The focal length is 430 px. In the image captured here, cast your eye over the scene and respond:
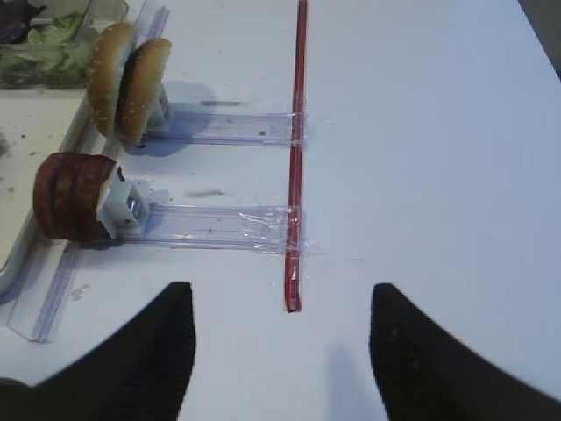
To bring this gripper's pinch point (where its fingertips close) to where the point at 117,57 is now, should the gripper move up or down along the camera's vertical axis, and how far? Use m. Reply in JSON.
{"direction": "up", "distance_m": 0.134}

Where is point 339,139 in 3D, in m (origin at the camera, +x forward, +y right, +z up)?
(0.396, 0.053, 0.053)

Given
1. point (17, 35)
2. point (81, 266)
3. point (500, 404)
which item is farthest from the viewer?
point (17, 35)

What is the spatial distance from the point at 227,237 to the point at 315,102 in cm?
17.4

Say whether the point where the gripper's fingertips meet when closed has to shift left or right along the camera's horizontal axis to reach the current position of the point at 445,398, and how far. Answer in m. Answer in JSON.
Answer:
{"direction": "right", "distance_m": 0.026}

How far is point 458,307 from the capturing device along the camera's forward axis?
0.300 metres

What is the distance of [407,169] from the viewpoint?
0.375 metres

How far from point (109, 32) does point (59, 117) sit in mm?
126

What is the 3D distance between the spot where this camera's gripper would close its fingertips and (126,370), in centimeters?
5.2

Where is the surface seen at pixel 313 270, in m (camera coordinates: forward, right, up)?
(0.317, 0.023, -0.054)

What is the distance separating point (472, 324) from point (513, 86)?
0.881 feet

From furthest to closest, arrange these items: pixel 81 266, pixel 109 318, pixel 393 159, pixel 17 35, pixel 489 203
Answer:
pixel 17 35, pixel 393 159, pixel 489 203, pixel 81 266, pixel 109 318

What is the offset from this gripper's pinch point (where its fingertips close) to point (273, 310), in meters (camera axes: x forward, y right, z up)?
(0.180, -0.006, -0.046)

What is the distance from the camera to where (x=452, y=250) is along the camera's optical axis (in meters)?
0.327

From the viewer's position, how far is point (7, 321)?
296 mm

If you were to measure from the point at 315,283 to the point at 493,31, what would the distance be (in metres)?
0.385

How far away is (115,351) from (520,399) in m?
0.071

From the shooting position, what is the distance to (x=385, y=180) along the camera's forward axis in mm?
368

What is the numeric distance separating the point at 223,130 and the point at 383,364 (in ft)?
1.138

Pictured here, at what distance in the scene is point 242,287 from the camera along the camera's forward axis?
1.017ft

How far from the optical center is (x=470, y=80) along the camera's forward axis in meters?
0.446

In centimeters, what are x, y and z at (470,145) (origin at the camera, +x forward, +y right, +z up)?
(39.1, 17.0, 4.8)

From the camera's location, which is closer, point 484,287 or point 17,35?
point 484,287

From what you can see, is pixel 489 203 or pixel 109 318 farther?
pixel 489 203

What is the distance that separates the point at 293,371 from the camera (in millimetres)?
276

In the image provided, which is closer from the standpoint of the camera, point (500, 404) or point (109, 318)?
point (500, 404)

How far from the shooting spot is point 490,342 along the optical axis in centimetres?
28.6
